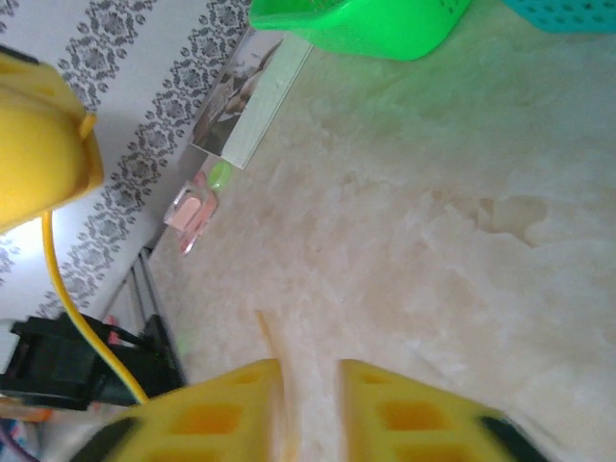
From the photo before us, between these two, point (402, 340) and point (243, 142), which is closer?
point (402, 340)

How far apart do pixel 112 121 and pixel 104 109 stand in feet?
0.069

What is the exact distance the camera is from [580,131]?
0.665 ft

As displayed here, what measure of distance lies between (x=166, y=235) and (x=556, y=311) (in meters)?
0.571

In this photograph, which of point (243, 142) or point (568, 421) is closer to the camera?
point (568, 421)

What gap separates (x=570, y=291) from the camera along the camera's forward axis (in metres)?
0.178

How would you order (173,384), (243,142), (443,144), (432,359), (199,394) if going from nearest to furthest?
(199,394), (432,359), (443,144), (173,384), (243,142)

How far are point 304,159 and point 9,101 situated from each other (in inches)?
13.62

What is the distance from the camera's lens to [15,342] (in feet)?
1.118

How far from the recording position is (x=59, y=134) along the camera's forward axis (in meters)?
0.066

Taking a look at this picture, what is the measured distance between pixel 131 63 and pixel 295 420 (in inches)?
22.88

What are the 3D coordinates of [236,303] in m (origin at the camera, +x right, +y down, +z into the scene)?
(-0.074, 0.070, 0.388)

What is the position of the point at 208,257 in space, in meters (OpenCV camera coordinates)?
(-0.126, 0.028, 0.477)

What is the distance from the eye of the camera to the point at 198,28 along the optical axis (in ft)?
2.028

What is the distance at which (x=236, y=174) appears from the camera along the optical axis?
514 millimetres

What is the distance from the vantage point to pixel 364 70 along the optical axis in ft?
1.256

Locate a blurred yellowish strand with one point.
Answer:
(266, 332)

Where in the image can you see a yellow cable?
[47,240]

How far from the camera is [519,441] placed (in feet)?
0.190
